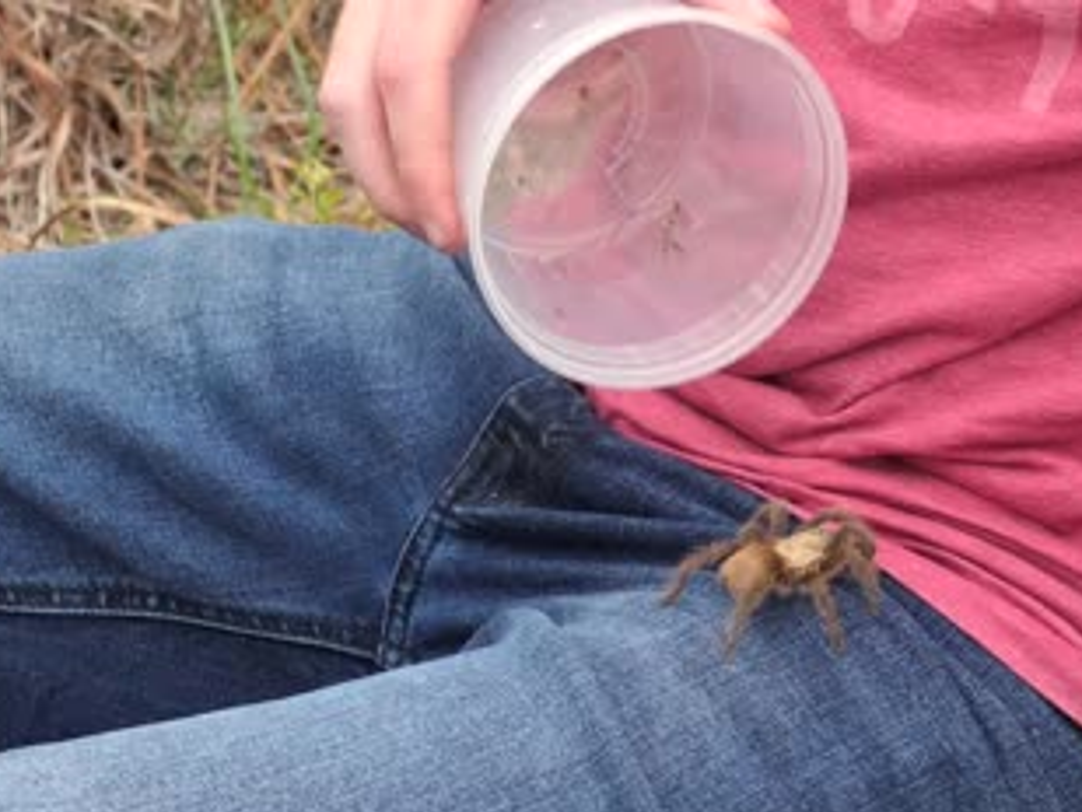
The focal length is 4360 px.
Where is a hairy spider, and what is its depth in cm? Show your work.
Pixel: (786, 565)
Endpoints: (667, 586), (873, 554)
Apparent size = √((873 - 667)² + (586 - 554)²) = 208 px
Physical size ≈ 6.5 cm
Distance from the camera = focal length · physical size / apparent size = 4360 · 6.5 / 208 = 136.2 cm
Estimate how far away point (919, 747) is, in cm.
134.8
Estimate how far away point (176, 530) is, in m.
1.48
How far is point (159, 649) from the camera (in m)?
1.49
